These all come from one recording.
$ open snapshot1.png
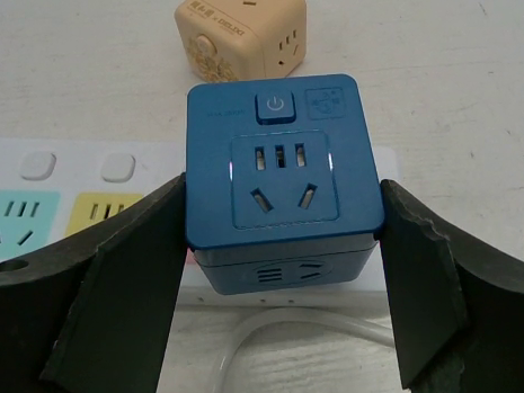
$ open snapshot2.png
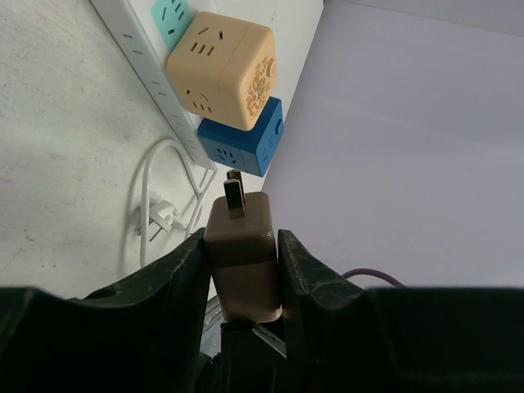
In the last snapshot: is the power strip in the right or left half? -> Left
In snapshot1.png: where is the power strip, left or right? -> Left
